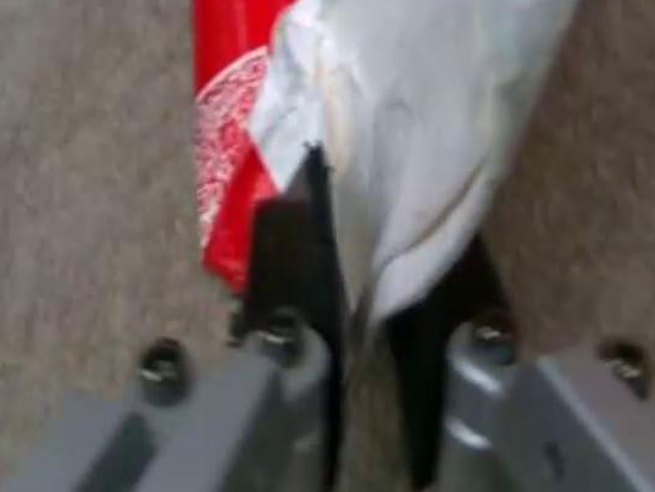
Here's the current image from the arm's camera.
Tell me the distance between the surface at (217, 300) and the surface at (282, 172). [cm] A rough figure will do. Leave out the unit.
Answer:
3
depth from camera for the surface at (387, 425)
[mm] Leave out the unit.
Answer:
131
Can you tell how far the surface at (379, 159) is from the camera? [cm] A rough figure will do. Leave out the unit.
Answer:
11
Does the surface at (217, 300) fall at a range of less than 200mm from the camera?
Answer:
Yep.
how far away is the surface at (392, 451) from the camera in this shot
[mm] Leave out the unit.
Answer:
129
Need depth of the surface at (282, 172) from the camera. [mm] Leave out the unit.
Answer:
128
